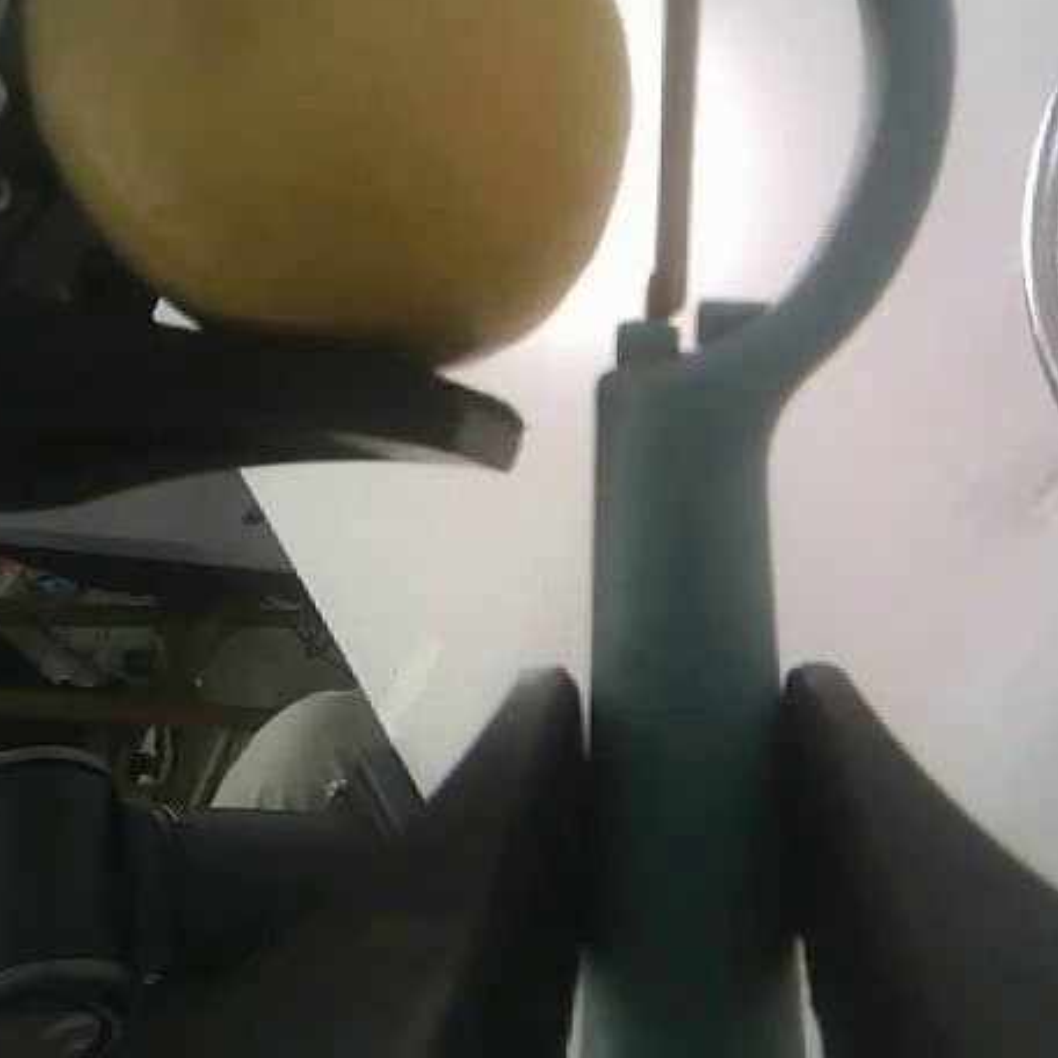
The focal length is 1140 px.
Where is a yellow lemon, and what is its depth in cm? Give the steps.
Position in the image: (367, 140)
Edge pixels: (54, 153), (622, 153)
Apparent size = 622 - 54 = 568 px
Actual size: about 5.3 cm
Distance = focal length * actual size / apparent size = 1140 * 5.3 / 568 = 10.6 cm
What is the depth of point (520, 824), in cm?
8.8
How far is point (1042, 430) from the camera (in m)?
0.311
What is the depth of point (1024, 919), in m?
0.072
